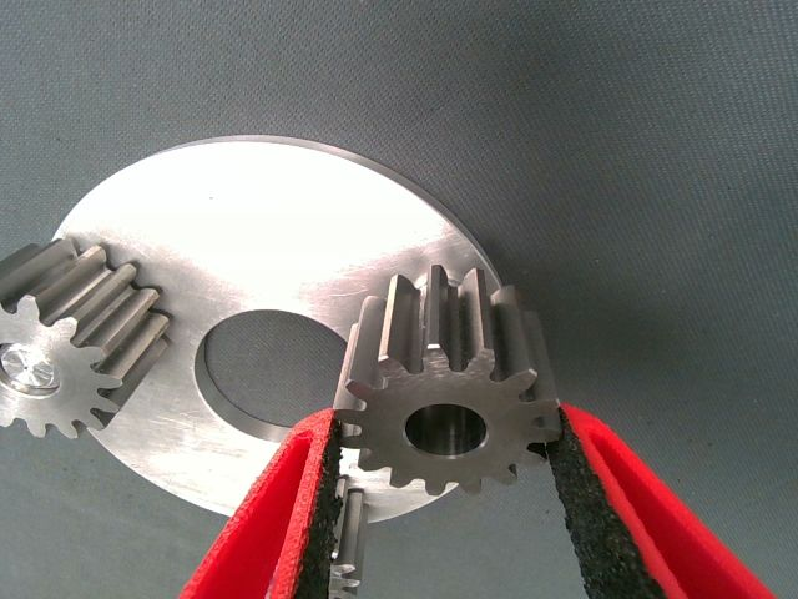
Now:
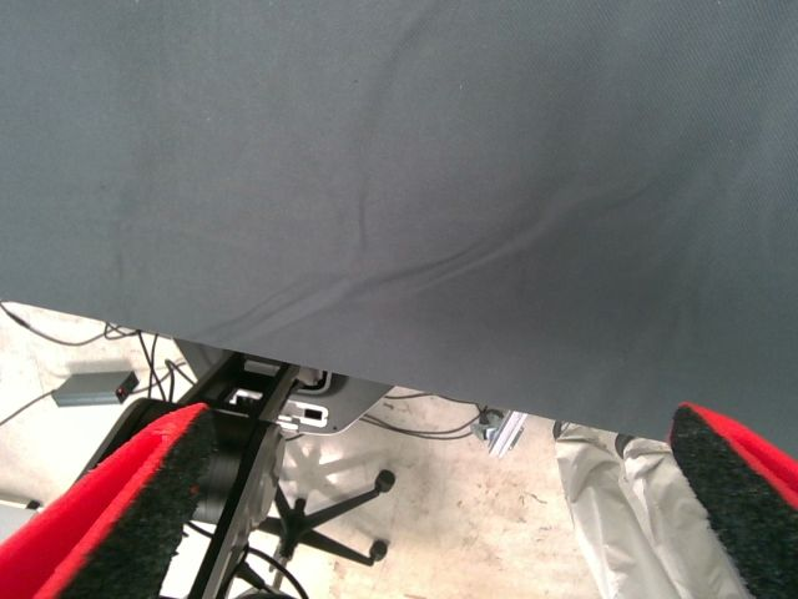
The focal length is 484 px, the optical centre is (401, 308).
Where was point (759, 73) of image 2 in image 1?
out of view
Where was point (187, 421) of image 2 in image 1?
on the gripper
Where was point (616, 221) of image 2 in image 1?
out of view
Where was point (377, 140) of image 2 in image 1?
out of view
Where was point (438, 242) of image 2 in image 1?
out of view
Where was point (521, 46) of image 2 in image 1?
out of view
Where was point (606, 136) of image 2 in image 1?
out of view
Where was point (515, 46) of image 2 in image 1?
out of view
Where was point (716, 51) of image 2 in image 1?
out of view
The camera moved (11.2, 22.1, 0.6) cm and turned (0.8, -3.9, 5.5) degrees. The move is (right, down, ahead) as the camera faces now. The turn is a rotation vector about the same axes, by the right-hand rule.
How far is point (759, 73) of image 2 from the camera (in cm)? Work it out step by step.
In image 1: out of view, so can't triangulate
Estimated depth ≈ 18.2 cm
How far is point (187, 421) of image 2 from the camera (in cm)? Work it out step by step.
In image 1: it moves with the camera, so can't triangulate
Estimated depth ≈ 8.7 cm
